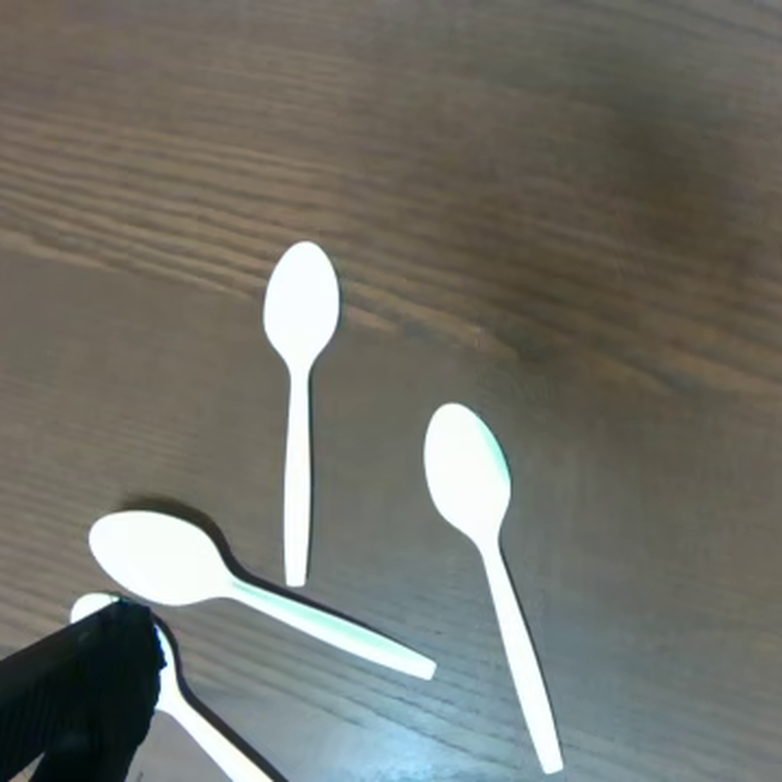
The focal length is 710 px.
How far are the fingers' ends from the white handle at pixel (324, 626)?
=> Estimated at 25.0 cm.
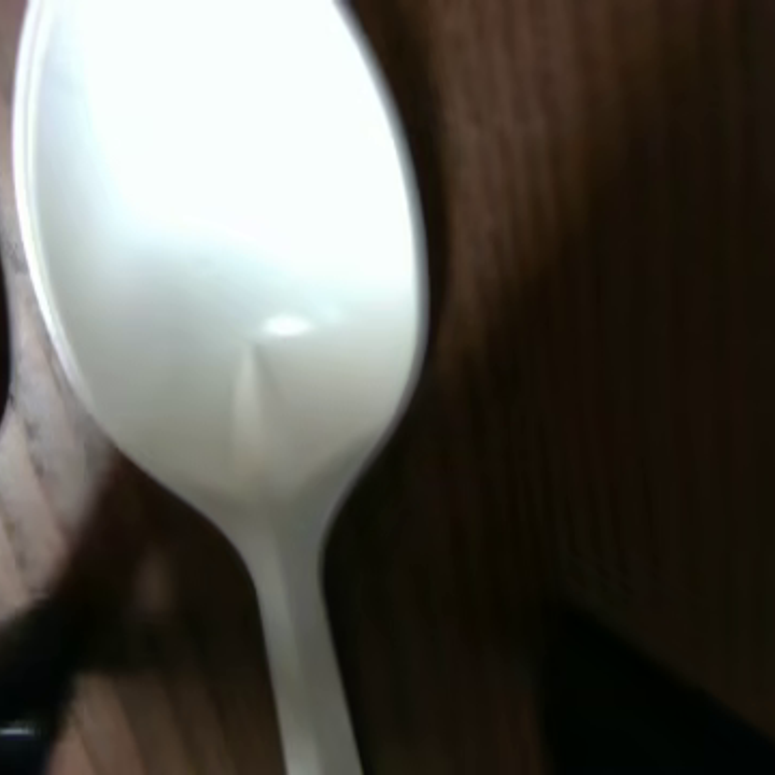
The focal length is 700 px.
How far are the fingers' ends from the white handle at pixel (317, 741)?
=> Estimated at 2.1 cm.
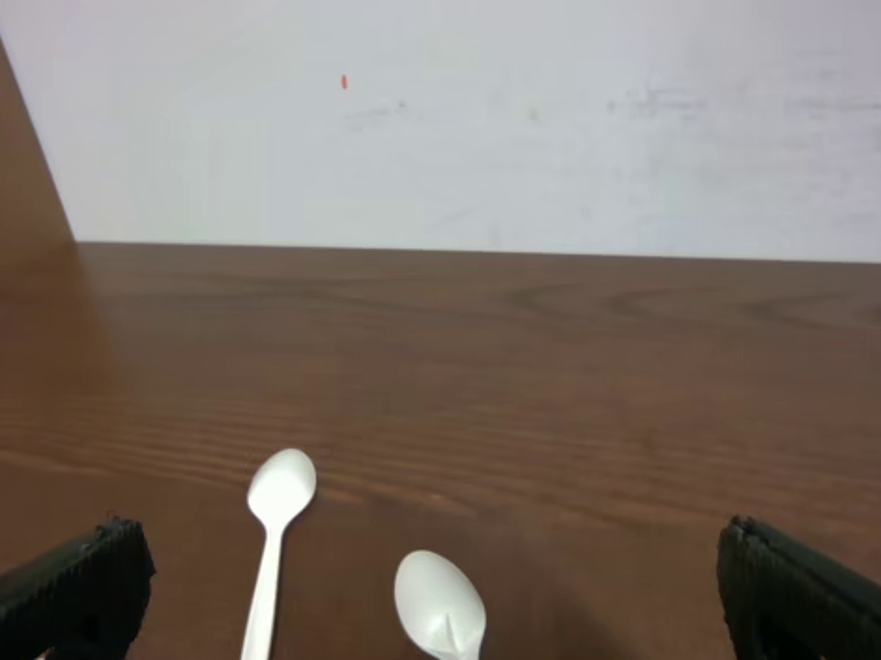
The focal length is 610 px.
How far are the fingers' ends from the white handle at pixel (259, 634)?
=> Estimated at 21.2 cm.
